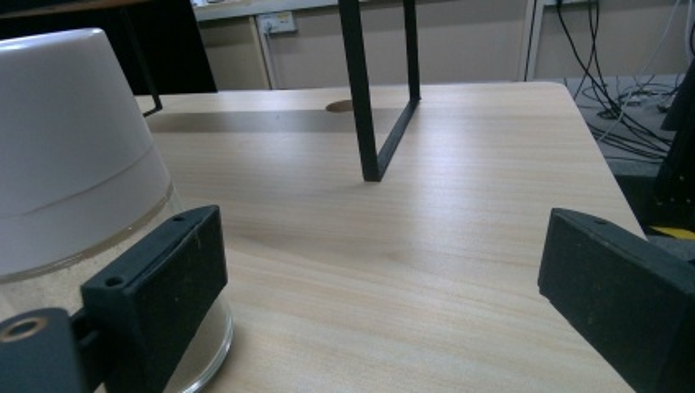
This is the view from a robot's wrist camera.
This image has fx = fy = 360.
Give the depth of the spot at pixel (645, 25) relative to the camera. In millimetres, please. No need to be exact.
1116 millimeters.
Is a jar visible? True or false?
True.
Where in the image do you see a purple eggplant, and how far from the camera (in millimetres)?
This image doesn't seem to have a purple eggplant in it.
